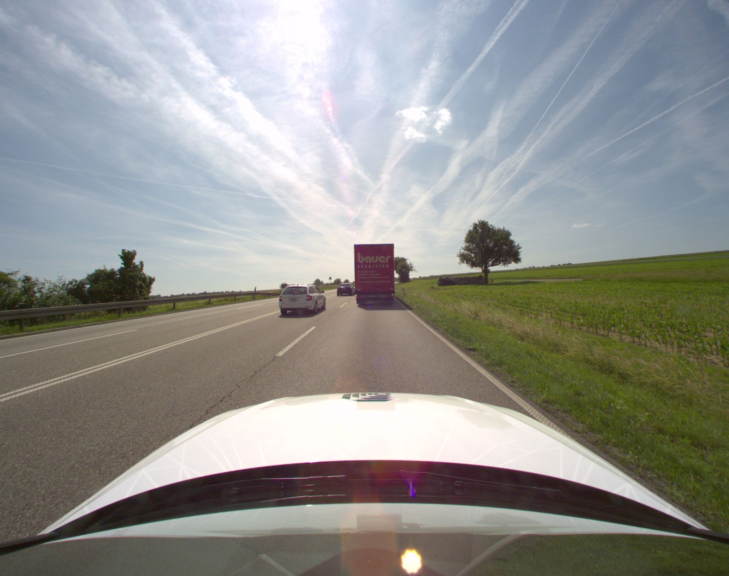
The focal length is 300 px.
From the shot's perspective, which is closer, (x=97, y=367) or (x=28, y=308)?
(x=97, y=367)

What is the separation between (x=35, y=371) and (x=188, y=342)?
2.78 metres

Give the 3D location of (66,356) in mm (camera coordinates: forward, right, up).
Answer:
(6791, -6813, -1533)

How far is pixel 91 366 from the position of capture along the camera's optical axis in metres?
5.71

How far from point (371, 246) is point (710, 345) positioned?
47.0 feet

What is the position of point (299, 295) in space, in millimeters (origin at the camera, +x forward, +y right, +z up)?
(13018, -2846, -308)

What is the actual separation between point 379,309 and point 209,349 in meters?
10.2

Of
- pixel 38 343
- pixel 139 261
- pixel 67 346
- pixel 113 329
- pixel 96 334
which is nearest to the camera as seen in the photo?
pixel 67 346

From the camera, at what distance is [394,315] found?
13.6 metres

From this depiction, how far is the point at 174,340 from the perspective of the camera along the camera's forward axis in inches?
326

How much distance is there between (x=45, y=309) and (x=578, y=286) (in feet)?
133

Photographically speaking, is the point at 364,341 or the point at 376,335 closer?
the point at 364,341

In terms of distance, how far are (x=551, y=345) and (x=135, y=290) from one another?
21.5 m

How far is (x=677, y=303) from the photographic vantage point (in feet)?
49.0

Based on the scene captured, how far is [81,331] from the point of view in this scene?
1103 cm

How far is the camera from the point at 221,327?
35.3ft

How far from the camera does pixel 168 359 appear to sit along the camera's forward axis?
240 inches

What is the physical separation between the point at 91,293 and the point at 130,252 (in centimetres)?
333

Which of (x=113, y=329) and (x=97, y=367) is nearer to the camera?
(x=97, y=367)

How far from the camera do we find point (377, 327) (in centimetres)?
1004

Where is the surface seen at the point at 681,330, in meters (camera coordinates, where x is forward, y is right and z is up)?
(9.66, 10.19, -1.35)

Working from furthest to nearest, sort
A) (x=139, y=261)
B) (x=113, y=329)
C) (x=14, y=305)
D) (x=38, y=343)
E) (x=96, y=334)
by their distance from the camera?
(x=139, y=261) > (x=14, y=305) > (x=113, y=329) > (x=96, y=334) > (x=38, y=343)

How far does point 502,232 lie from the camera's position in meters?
53.4
